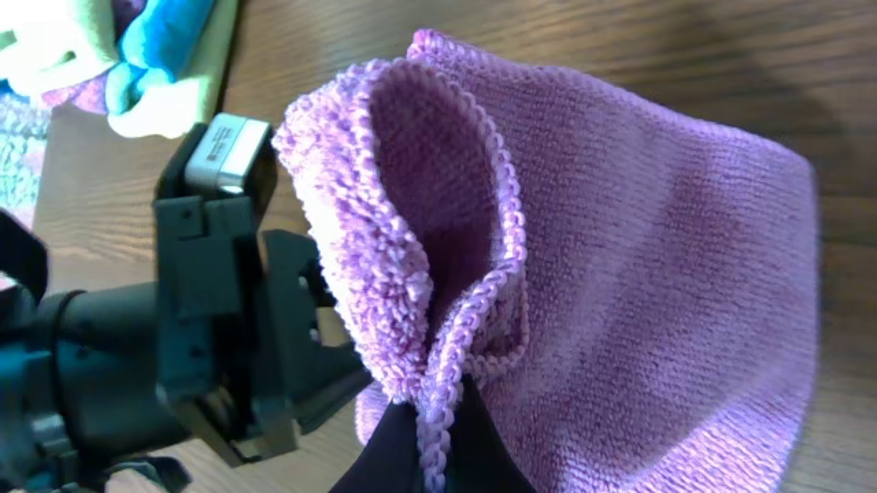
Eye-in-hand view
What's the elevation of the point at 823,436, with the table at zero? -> Measured up from the table, the point at 823,436 is at 0 centimetres.
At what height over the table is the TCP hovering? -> The fingertips are 9 centimetres off the table.
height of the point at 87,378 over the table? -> Measured up from the table, the point at 87,378 is at 12 centimetres.
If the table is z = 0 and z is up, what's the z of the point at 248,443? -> The point at 248,443 is 8 centimetres above the table.
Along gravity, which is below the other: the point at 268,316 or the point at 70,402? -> The one that's lower is the point at 268,316.
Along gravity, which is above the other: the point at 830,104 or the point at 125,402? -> The one that's higher is the point at 125,402.
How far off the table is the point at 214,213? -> Measured up from the table, the point at 214,213 is at 10 centimetres.
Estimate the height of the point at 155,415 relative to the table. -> Relative to the table, the height of the point at 155,415 is 10 centimetres.
